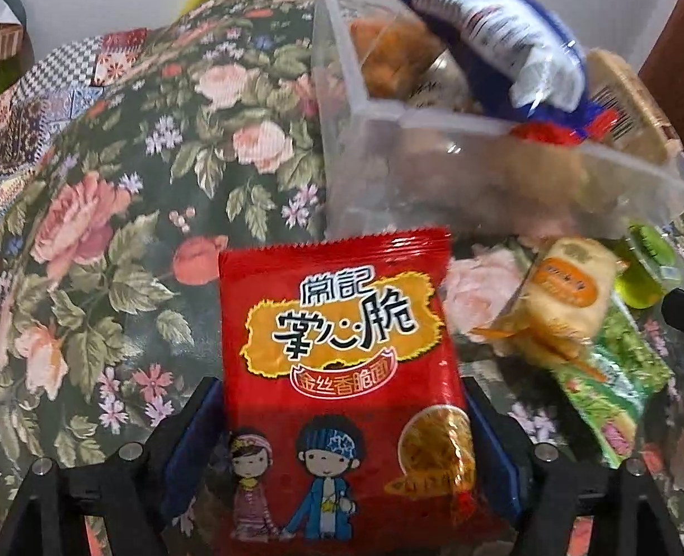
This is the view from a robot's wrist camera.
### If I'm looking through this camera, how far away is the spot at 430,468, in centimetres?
Around 8.0 centimetres.

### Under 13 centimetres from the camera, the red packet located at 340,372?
yes

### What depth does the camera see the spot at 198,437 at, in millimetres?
Approximately 82 millimetres.

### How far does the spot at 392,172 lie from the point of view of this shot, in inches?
Looks like 4.3 inches.

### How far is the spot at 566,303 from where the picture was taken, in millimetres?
It's 102 millimetres away.

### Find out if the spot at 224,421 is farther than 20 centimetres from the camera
no

